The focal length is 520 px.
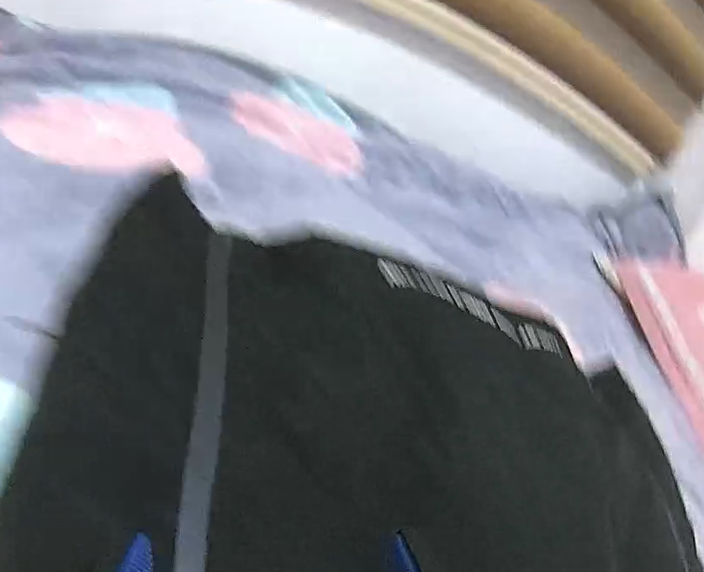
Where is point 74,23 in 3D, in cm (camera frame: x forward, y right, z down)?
(72.3, -44.3, -48.6)

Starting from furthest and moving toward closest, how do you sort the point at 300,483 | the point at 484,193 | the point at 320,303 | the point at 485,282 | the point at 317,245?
the point at 484,193
the point at 485,282
the point at 317,245
the point at 320,303
the point at 300,483

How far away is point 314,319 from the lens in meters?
0.29

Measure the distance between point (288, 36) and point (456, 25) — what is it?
0.955 ft

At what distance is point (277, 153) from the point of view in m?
0.67

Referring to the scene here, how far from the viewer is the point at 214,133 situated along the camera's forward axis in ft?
2.06

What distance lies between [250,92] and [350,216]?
314 mm

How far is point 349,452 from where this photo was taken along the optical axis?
233 millimetres

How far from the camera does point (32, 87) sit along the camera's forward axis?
54.4cm

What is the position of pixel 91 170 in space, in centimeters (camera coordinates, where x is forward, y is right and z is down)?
(42.9, -23.3, -11.7)

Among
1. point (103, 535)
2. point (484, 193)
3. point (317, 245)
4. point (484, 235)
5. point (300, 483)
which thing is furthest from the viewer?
point (484, 193)

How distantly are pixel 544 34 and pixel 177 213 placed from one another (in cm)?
84.8

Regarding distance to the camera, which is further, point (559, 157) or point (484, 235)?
point (559, 157)

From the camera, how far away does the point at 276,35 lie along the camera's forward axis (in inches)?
32.59

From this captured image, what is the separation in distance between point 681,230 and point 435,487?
107.7cm

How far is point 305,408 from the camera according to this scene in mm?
241

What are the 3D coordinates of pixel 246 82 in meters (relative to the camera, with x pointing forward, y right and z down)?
(0.798, -0.160, -0.343)

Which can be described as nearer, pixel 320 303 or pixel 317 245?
pixel 320 303

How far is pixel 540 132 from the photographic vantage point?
3.335 feet

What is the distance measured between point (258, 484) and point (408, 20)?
2.758 feet

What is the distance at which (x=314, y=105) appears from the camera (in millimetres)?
853

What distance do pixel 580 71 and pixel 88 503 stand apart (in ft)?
3.54

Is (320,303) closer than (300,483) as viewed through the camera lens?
No
